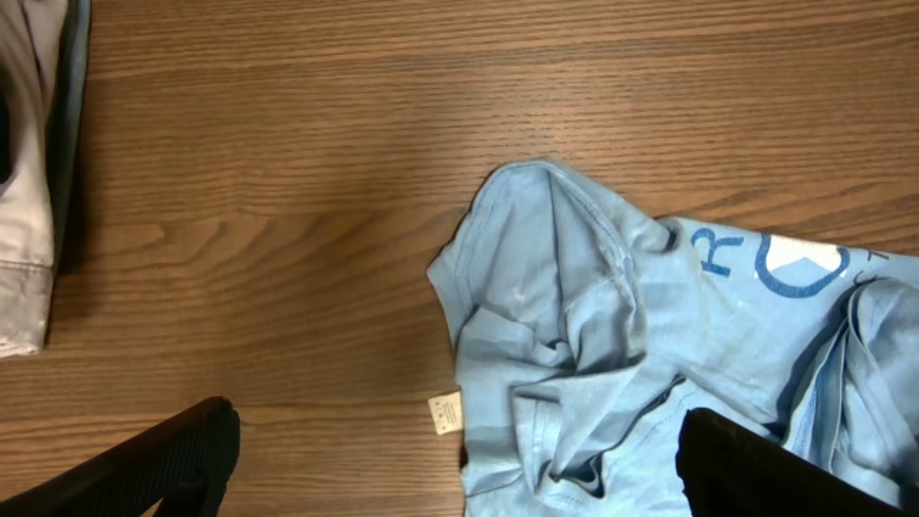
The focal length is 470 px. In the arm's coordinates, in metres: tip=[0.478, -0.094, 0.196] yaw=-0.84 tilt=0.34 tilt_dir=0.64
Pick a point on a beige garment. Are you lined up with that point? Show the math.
Beige garment: pixel (30, 49)
Going straight down, the gripper lands at: (449, 274)
Error right in the picture ~ -0.211 m
Error up in the picture ~ 0.119 m
Picture right, in the arm's axes = (cos(yaw), sin(yaw)) = (cos(-0.84), sin(-0.84)) = (0.667, -0.745)
Picture up, in the arm's axes = (-sin(yaw), cos(yaw)) = (0.745, 0.667)
Move = error right * picture right + error up * picture up = -0.211 * (0.667, -0.745) + 0.119 * (0.745, 0.667) = (-0.052, 0.237) m
Goal = tip + move = (0.478, -0.094) + (-0.052, 0.237) = (0.426, 0.143) m
Distance to move = sqrt((-0.052)**2 + 0.237**2) = 0.243 m
Lined up (within 0.02 m)? 0.243 >= 0.02, so no
